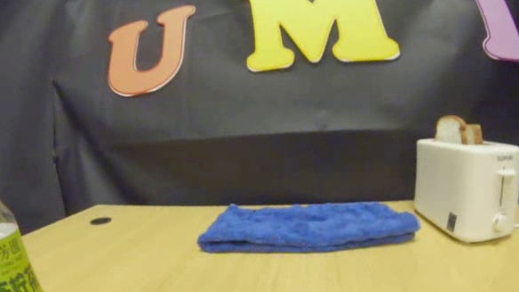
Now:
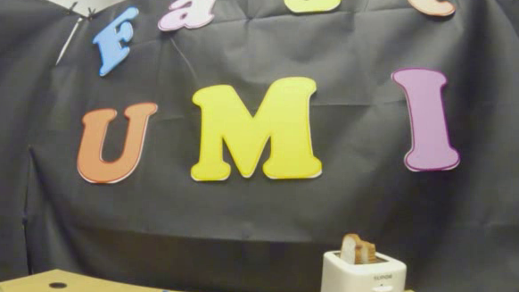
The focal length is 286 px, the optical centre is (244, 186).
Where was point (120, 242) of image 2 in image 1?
[170, 157]
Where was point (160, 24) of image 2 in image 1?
out of view
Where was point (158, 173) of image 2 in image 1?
[206, 72]
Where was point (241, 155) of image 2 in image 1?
[304, 40]
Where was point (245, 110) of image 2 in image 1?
out of view
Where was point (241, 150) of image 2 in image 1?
[303, 35]
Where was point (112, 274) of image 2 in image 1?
[163, 198]
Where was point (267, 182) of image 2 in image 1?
[340, 66]
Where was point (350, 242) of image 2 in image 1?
[450, 125]
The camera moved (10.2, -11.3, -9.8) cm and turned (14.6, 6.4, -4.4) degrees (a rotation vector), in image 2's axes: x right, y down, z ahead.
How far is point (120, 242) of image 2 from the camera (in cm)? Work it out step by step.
Same point in image 1: (170, 157)
Lens distortion: too large to triangulate
Depth ~ 81.0 cm
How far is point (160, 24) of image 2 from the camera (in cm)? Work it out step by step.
Same point in image 1: out of view, so can't triangulate
Depth ~ 98.8 cm
